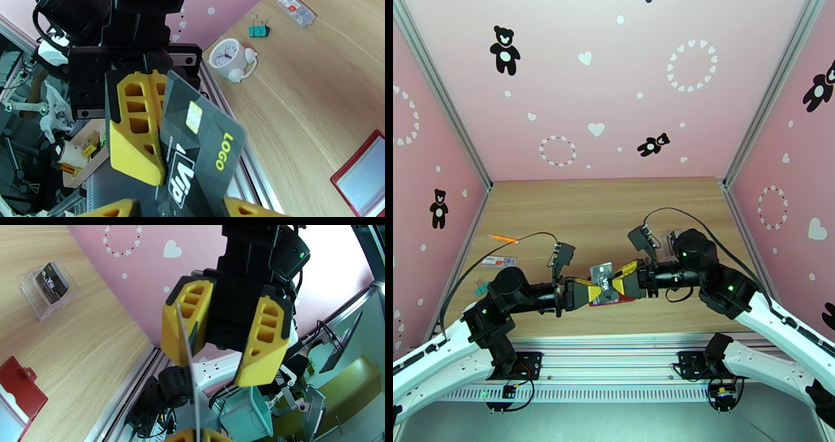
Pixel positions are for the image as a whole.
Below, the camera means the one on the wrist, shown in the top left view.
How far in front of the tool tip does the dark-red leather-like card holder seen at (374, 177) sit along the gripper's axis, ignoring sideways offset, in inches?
4.1 in

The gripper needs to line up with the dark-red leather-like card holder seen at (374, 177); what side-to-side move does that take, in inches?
10.5 in to the right

